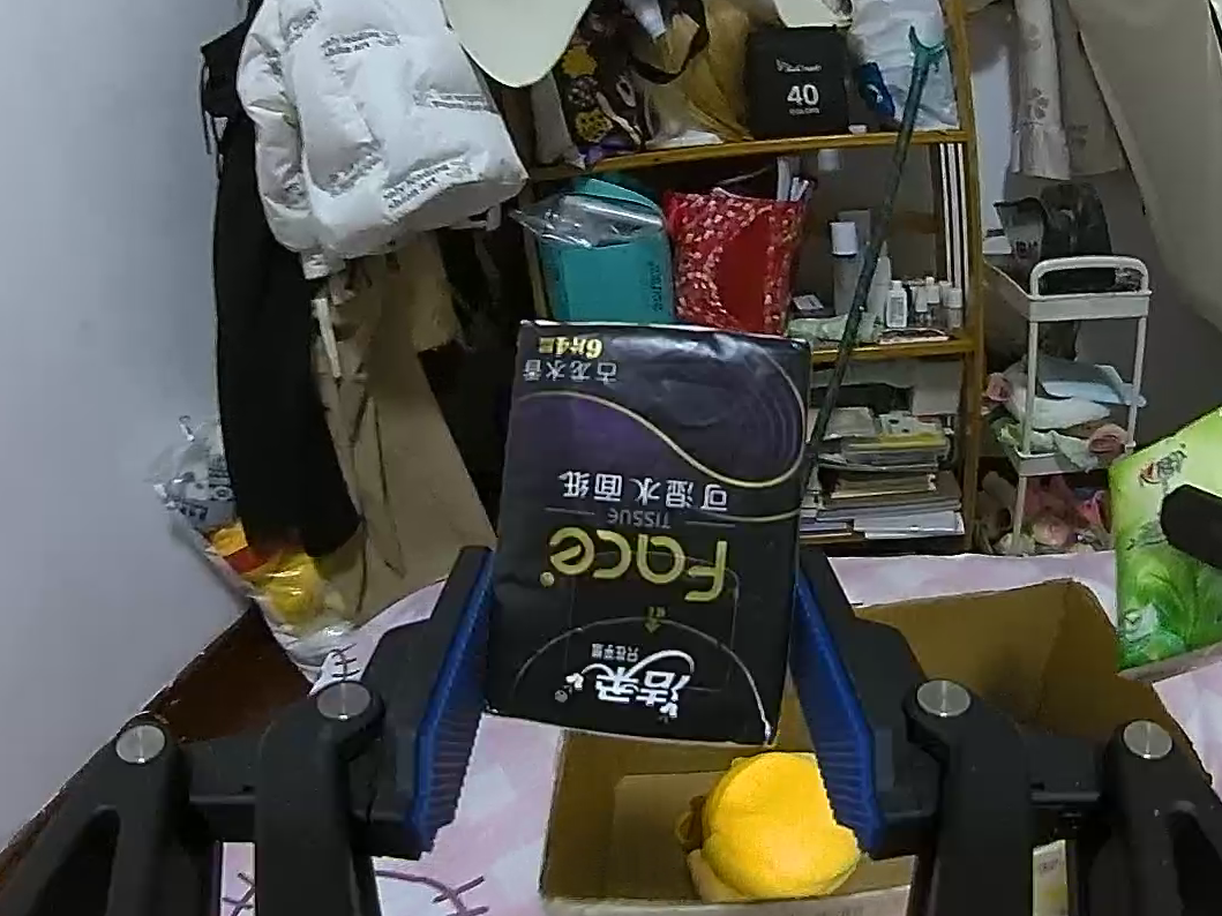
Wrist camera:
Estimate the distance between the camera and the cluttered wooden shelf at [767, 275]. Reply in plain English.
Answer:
The image puts the cluttered wooden shelf at [767, 275] at a depth of 1.048 m.
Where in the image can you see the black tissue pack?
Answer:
[652, 533]
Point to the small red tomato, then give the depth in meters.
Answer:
I don't see any small red tomato in this image.
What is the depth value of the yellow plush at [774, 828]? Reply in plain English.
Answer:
The estimated depth of the yellow plush at [774, 828] from the camera is 0.259 m.
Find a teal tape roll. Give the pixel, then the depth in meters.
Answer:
I don't see any teal tape roll in this image.
